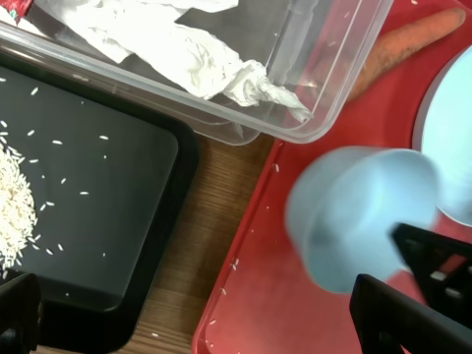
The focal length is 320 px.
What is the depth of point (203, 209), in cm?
27.2
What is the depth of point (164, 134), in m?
0.249
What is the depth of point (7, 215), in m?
0.240
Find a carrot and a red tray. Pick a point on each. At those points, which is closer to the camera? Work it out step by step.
Carrot: at (398, 43), depth ≈ 24.3 cm
Red tray: at (271, 314), depth ≈ 30.5 cm
Comparison: 24.3 < 30.5
Closer to the camera: carrot
